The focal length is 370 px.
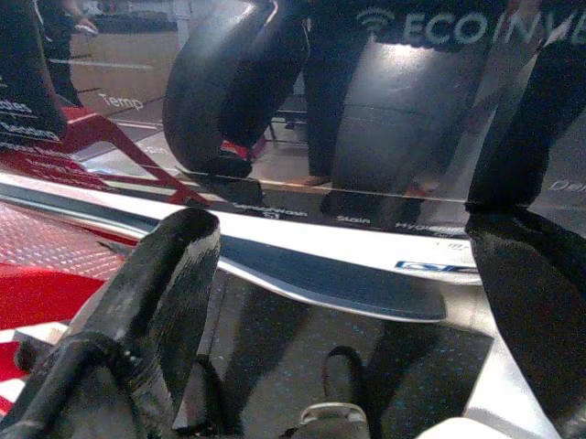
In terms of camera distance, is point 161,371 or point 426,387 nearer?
point 161,371

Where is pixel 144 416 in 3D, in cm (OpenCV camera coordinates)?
(-2.4, 3.3, 6.0)

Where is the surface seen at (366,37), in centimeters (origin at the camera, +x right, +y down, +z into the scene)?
(1.3, -3.1, 6.5)

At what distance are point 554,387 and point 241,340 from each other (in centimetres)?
64.4

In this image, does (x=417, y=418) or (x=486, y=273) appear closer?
(x=486, y=273)

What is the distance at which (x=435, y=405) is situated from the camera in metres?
0.58

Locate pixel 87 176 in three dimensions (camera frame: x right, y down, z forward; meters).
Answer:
(-0.077, -0.014, 0.139)

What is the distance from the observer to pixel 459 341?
0.58 m

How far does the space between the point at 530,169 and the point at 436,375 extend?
0.59 meters

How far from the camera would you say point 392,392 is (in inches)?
23.49

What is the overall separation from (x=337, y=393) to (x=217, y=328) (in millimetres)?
241

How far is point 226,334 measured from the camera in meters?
0.68

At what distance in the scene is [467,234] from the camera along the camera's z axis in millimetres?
110

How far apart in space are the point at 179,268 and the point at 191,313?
12 mm

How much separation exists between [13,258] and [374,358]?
0.52m

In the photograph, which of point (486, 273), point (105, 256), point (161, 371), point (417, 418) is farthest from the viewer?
point (417, 418)

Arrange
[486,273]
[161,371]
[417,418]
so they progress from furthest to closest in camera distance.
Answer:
1. [417,418]
2. [486,273]
3. [161,371]

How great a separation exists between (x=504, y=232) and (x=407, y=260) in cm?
7.9

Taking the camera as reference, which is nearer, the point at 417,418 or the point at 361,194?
the point at 361,194

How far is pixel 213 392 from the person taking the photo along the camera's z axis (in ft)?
2.06

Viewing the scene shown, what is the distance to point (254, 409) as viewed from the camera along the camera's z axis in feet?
2.10

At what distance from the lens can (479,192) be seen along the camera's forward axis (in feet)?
0.31

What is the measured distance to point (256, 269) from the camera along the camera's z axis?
20.7cm
